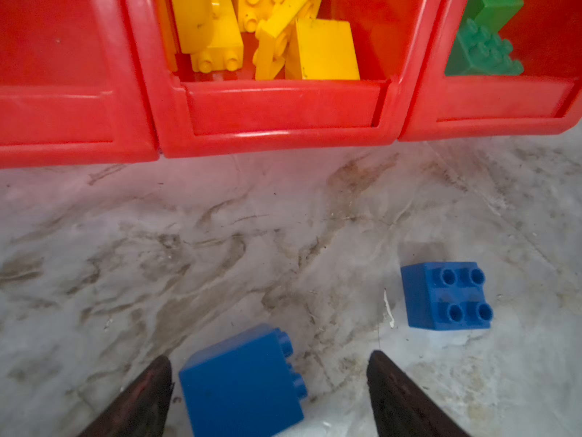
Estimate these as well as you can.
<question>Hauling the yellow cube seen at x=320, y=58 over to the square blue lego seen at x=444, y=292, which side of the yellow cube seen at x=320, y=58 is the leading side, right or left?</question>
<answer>right</answer>
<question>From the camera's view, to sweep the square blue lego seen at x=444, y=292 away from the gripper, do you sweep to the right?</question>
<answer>yes</answer>
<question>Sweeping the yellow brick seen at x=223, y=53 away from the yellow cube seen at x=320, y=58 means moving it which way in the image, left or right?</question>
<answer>left</answer>
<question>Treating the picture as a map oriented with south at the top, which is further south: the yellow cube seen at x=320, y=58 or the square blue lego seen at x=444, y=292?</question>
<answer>the yellow cube</answer>
